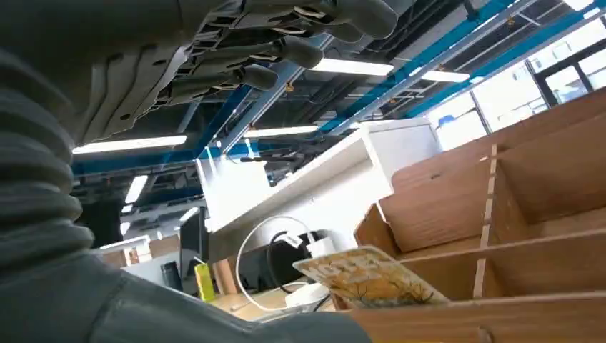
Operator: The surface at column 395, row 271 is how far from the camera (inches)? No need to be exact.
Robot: about 5 inches
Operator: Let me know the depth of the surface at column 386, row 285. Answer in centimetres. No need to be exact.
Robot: about 13 centimetres
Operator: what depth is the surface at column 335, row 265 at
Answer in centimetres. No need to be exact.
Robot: about 13 centimetres
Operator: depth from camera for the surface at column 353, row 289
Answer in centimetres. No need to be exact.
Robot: about 14 centimetres
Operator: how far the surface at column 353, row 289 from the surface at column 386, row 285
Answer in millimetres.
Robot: about 20 millimetres
